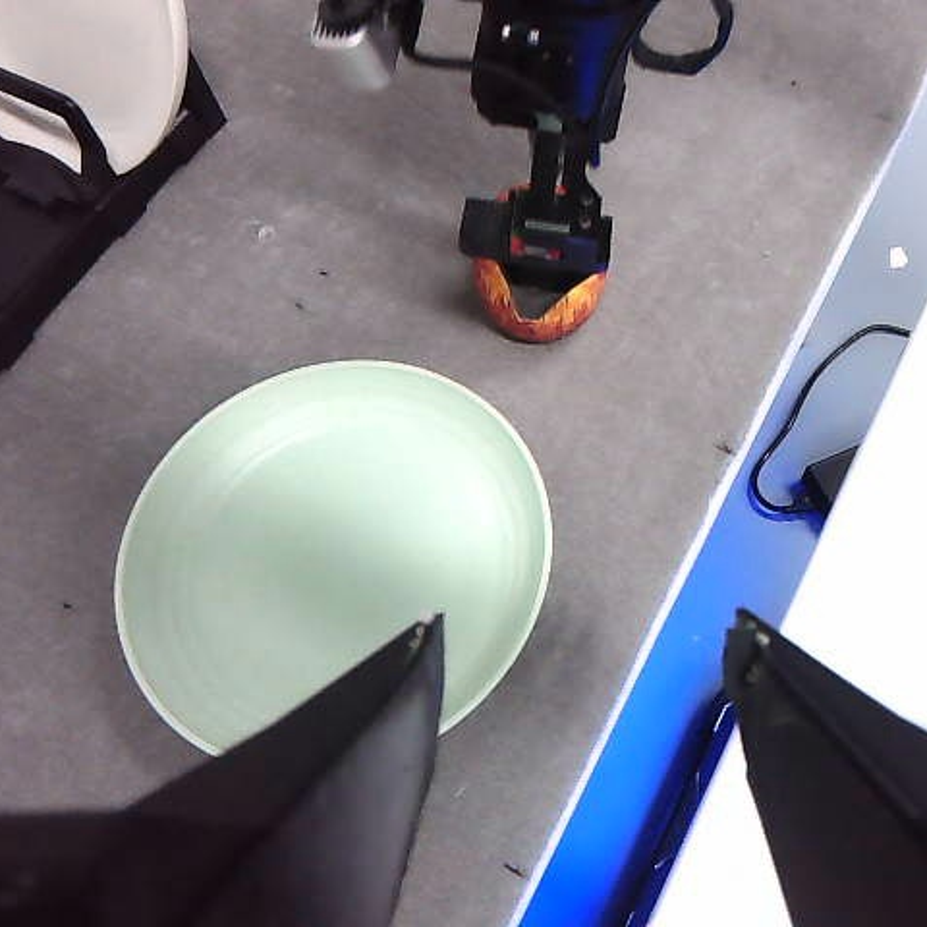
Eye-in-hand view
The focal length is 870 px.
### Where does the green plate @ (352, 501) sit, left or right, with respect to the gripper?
Left.

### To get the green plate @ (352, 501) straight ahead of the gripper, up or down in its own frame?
Down.

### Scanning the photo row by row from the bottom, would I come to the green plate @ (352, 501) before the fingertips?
No.

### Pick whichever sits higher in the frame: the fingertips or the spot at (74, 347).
The spot at (74, 347).

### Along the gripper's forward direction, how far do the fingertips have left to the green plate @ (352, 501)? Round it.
0.29 meters.

